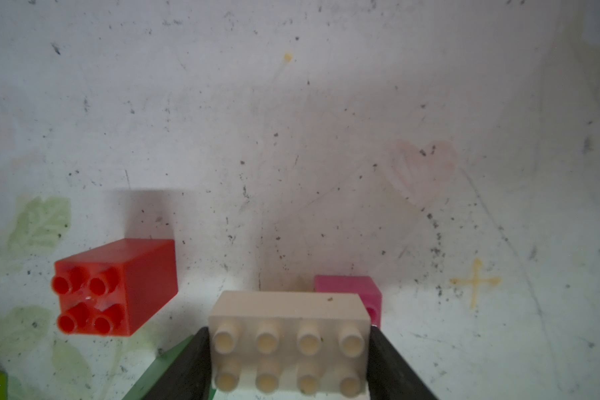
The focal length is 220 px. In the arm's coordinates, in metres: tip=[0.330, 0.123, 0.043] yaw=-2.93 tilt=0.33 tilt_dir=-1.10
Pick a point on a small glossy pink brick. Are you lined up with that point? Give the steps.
Small glossy pink brick: pixel (329, 284)
Spot straight below the gripper: (290, 336)
Gap right in the image ~ 0.018 m
Gap up in the image ~ 0.011 m
Image right, in the arm's axes = (cos(yaw), sin(yaw)) = (cos(-2.93), sin(-2.93)) = (-0.978, -0.210)
Image up, in the arm's axes = (-sin(yaw), cos(yaw)) = (0.210, -0.978)
Move = gap right * image right + gap up * image up = 0.018 * (-0.978, -0.210) + 0.011 * (0.210, -0.978) = (-0.015, -0.015) m
Goal = tip + move = (0.330, 0.123) + (-0.015, -0.015) = (0.315, 0.108) m
Distance to move = sqrt((-0.015)**2 + (-0.015)**2) = 0.021 m
Lined up (within 0.02 m)? 0.021 >= 0.02, so no
